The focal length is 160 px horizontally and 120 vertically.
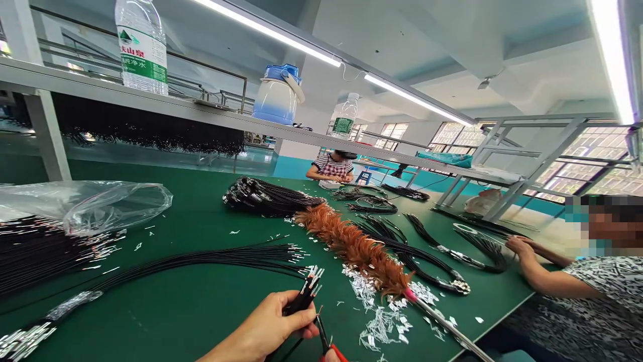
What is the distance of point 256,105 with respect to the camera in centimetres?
42.3

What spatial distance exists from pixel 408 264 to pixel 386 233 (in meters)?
0.181

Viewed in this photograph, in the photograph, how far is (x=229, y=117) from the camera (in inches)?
13.60

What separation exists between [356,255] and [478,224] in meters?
1.300

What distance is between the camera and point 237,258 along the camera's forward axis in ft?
1.342

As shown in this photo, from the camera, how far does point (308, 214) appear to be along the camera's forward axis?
65.9cm

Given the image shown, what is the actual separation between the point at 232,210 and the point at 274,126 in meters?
0.490

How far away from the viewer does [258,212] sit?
0.665 meters

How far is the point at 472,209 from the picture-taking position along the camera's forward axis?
1516 millimetres

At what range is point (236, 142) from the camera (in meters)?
1.752

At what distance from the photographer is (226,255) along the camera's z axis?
0.410 m

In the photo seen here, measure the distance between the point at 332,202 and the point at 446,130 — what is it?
27.419 ft

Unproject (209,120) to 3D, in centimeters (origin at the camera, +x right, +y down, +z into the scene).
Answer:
(-22.9, -17.0, 33.4)

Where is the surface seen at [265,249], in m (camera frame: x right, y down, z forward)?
(-0.150, 0.265, 0.456)

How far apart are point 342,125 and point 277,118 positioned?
0.198 metres

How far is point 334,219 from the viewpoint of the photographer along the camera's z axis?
0.596 meters

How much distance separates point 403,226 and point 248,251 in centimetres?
75.9

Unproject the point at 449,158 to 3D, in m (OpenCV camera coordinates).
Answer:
(0.781, -0.170, 0.928)
